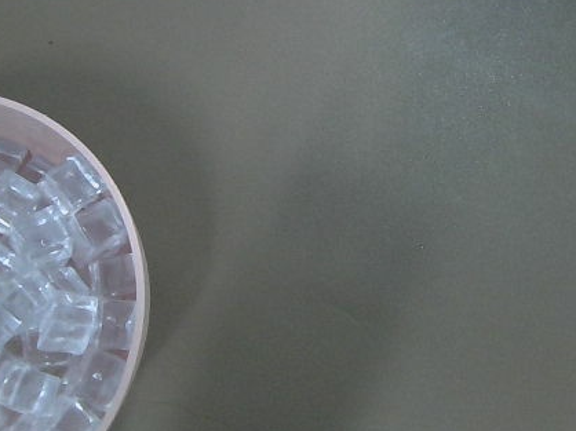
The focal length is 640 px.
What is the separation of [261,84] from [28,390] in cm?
21.1

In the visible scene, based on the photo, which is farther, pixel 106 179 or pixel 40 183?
pixel 40 183

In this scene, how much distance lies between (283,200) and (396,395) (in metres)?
0.13

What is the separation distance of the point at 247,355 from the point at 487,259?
0.15 meters

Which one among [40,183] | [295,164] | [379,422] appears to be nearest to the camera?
[40,183]

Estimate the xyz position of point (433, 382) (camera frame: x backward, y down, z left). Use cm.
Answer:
(-35.9, 9.3, -8.1)

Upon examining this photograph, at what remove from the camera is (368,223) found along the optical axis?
0.37 m

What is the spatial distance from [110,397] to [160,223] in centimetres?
10.8

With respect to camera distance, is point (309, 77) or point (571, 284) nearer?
point (571, 284)

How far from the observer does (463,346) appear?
360mm

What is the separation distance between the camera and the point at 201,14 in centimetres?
40.1

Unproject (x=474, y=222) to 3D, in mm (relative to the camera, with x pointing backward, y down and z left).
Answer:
(-370, 4, -109)

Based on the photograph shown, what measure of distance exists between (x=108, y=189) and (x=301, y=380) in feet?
0.50

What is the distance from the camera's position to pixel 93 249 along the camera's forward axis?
12.85 inches

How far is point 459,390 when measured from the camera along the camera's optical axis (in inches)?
14.06

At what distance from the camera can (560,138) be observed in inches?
14.73

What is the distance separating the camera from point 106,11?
15.96 inches

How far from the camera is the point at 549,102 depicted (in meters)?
0.38

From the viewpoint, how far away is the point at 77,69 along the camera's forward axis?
40.1 centimetres

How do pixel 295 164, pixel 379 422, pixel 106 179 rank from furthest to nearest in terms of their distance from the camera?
pixel 295 164 → pixel 379 422 → pixel 106 179

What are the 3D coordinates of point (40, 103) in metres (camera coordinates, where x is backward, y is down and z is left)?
(-0.399, -0.070, 0.153)

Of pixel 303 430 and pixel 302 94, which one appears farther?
pixel 302 94

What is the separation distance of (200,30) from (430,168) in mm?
168
